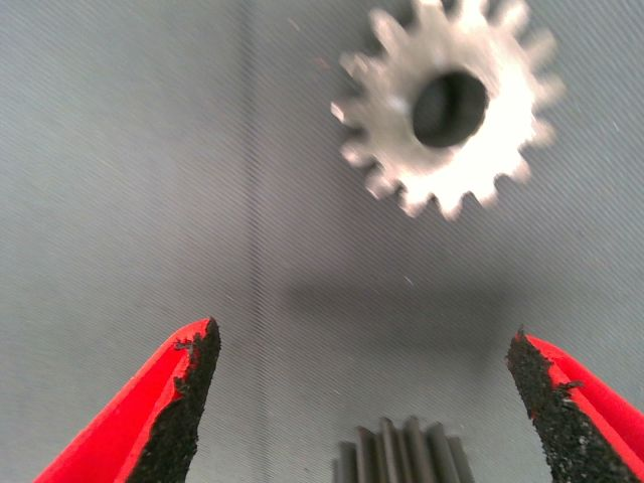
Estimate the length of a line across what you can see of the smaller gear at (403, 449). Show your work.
True size ≈ 5.2 cm
Opposite edges: (339, 449), (463, 449)
Apparent size = 463 - 339 = 124 px
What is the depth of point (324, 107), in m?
0.100
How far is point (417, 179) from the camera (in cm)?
10.1
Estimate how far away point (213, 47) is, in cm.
9.5
